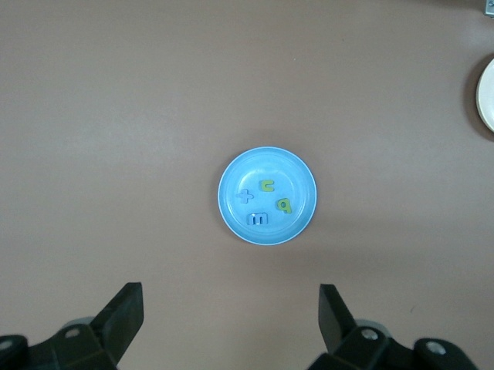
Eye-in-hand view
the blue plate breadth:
20.0cm
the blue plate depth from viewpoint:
61.5cm
